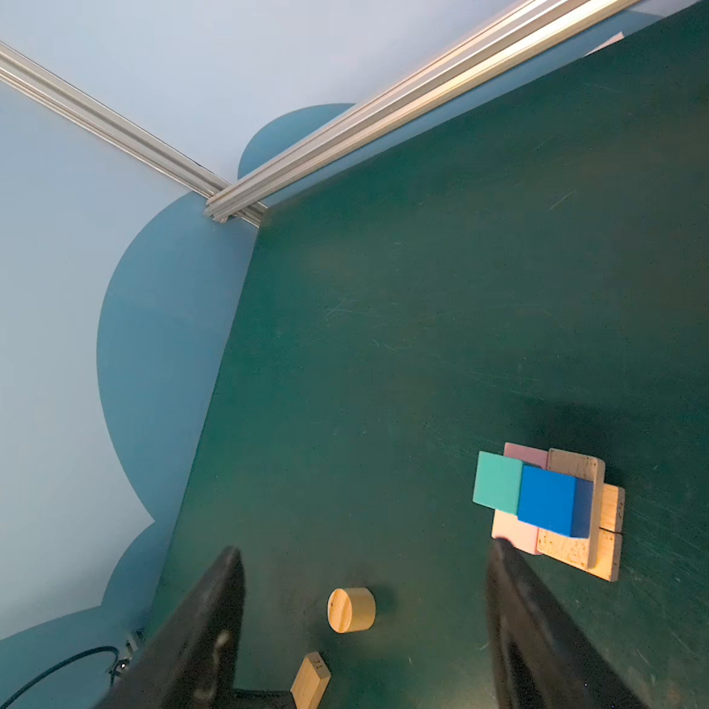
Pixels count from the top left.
Q1. Sweeping your gaze from the left side of the picture, which of the tan cylinder at column 351, row 603 or the teal cube at column 501, row 472 would you notice later?
A1. The teal cube

Q2. If x runs from the photo's left edge rightward, is the tan cylinder at column 351, row 603's x minus the teal cube at column 501, row 472's x positive?
A2. No

